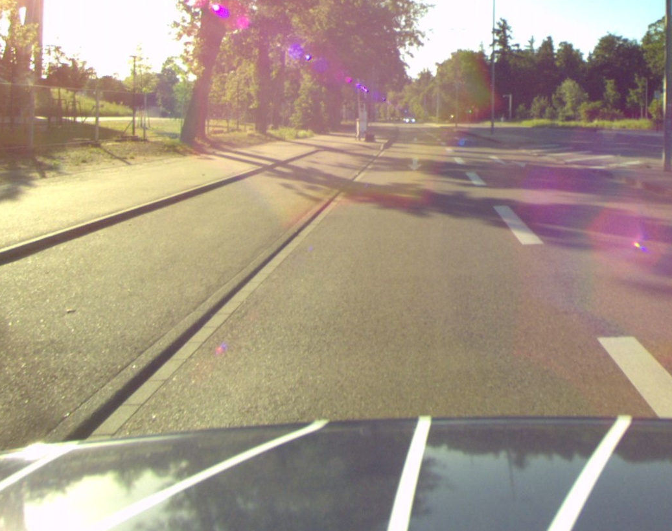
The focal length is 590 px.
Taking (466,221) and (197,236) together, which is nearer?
(197,236)

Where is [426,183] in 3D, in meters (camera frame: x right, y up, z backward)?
(2.24, 1.96, -14.16)

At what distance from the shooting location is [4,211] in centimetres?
960

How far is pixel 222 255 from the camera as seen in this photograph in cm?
758

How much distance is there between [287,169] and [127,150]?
6.45m

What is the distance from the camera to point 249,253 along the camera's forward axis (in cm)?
772

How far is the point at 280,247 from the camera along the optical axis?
26.3ft

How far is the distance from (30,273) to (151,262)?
3.76 ft

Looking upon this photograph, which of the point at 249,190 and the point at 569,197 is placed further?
the point at 249,190

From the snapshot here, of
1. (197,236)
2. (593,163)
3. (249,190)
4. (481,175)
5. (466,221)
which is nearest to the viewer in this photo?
(197,236)

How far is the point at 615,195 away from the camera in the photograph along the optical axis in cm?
1100

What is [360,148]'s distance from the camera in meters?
27.0

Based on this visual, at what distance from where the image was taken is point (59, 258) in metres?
7.30

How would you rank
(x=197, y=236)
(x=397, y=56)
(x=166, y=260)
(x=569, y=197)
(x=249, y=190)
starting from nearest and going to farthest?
(x=166, y=260)
(x=197, y=236)
(x=569, y=197)
(x=249, y=190)
(x=397, y=56)

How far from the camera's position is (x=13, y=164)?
15.9 meters

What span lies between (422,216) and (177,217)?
3861 mm

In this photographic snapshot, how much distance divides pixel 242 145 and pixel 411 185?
13.1 meters

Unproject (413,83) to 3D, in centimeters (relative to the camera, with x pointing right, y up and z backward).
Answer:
(840, 1947, -6169)

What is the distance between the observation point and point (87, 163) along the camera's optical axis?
1660cm

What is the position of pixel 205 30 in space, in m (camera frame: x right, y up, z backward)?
(-5.21, 9.28, -23.12)

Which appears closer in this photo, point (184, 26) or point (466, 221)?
point (466, 221)

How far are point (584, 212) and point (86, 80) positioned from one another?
42.5m

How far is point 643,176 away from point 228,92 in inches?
2583
